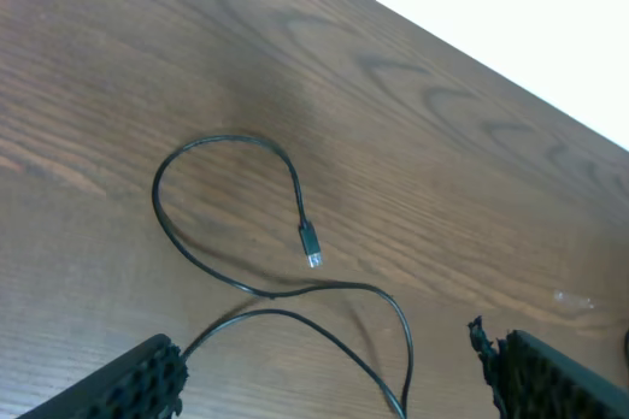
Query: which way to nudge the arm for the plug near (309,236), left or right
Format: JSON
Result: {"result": "left"}
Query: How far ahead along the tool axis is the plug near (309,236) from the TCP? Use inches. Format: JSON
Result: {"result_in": 10.9}
